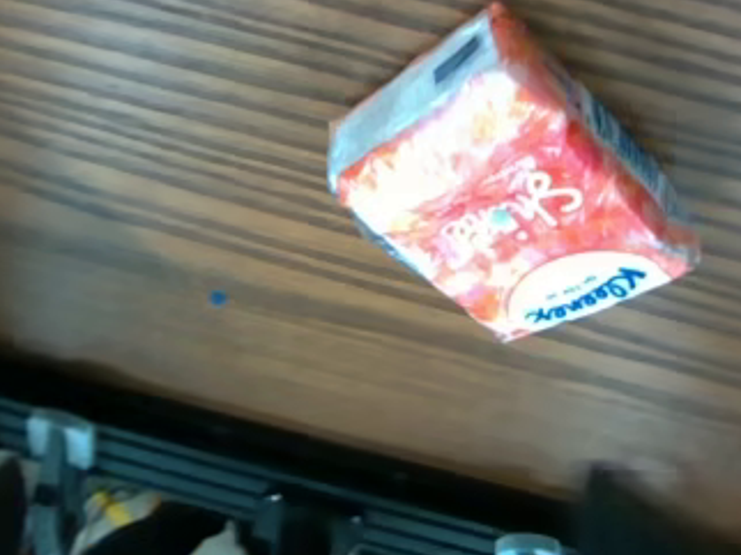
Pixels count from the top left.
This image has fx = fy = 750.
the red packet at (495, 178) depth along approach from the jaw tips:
3 in
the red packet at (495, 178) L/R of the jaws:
right
